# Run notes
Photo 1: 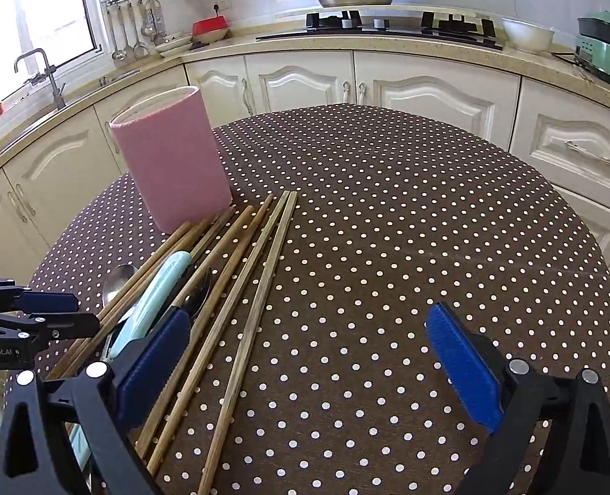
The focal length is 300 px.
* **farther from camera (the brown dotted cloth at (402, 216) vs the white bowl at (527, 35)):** white bowl
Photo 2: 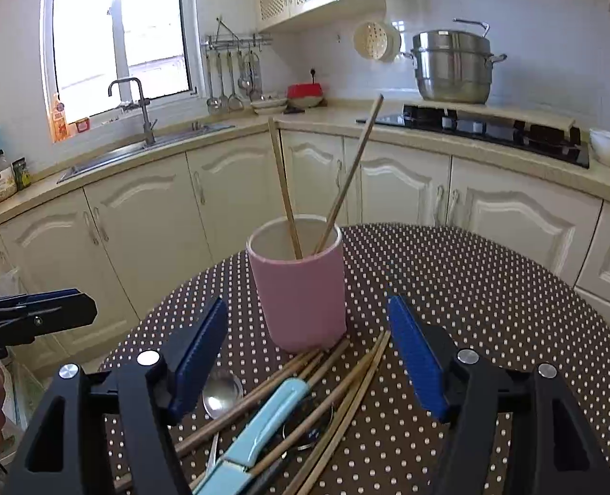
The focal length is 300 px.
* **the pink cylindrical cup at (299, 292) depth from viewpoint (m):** 0.237
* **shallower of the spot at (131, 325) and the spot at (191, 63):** spot at (131, 325)
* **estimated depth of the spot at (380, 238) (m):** 0.453
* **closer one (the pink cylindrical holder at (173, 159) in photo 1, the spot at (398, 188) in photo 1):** pink cylindrical holder at (173, 159) in photo 1
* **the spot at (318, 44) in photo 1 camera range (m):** 0.665
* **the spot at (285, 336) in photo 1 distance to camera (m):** 0.198
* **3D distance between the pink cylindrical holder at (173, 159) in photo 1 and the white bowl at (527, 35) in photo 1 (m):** 0.852
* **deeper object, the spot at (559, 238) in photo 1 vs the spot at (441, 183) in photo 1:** spot at (441, 183) in photo 1
